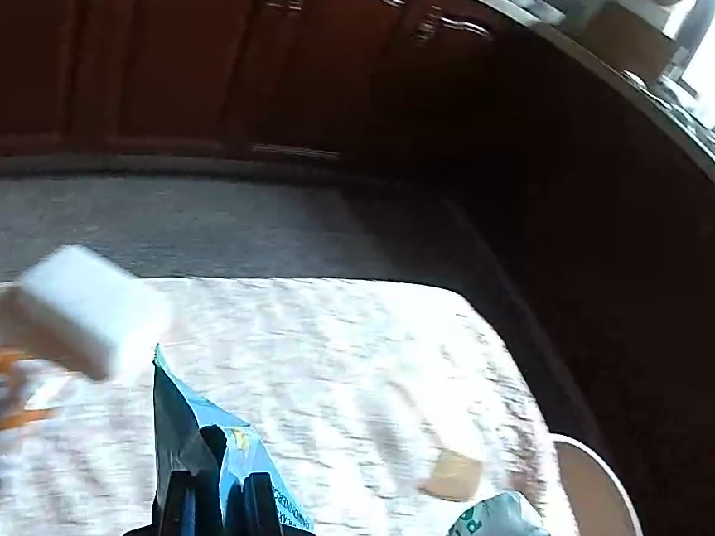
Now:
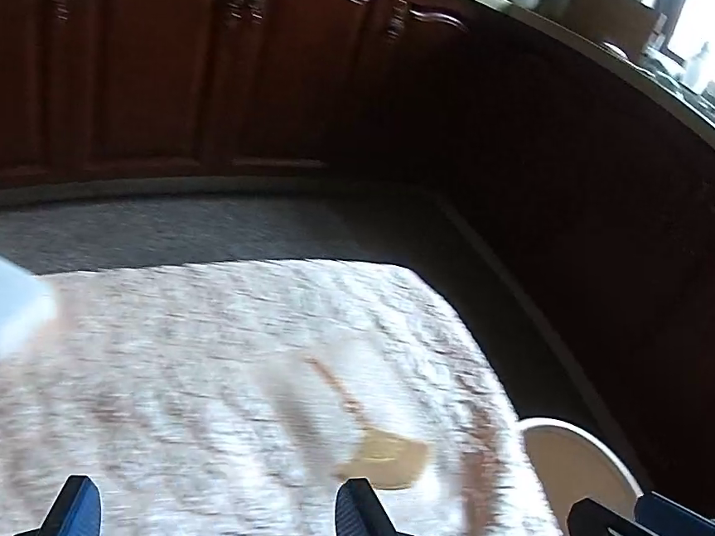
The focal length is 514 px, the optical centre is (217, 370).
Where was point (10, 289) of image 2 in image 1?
[127, 299]
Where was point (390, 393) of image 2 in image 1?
[454, 416]
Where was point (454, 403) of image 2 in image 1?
[503, 427]
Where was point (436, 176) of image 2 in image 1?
[445, 176]
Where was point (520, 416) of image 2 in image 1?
hidden
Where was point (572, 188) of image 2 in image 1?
[579, 206]
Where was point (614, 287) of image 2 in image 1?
[610, 305]
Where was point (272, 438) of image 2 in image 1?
[367, 454]
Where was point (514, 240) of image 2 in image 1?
[516, 248]
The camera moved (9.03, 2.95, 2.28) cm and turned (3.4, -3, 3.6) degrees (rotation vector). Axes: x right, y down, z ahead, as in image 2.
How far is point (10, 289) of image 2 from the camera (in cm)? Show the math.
In image 1: (127, 299)
Lens distortion: too large to triangulate
Depth ≈ 30.9 cm
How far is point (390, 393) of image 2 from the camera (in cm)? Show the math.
In image 1: (454, 416)
Lens distortion: too large to triangulate
Depth ≈ 33.3 cm
